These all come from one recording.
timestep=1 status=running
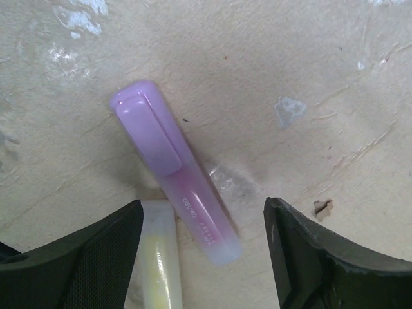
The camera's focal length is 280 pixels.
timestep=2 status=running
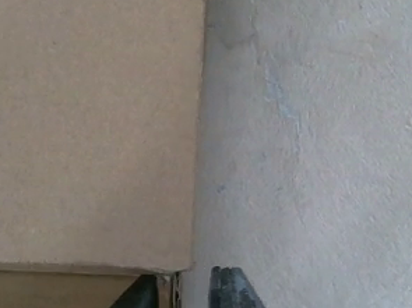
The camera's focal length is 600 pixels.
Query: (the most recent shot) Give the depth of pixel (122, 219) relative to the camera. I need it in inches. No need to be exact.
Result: 5
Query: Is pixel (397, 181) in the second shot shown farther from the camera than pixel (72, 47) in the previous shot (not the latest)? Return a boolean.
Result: True
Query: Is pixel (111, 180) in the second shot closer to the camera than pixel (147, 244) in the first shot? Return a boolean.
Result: True
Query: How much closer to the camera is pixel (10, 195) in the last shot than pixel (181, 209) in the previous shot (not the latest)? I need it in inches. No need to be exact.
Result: 1
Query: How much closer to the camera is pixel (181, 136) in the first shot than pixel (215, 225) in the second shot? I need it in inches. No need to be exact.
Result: 2
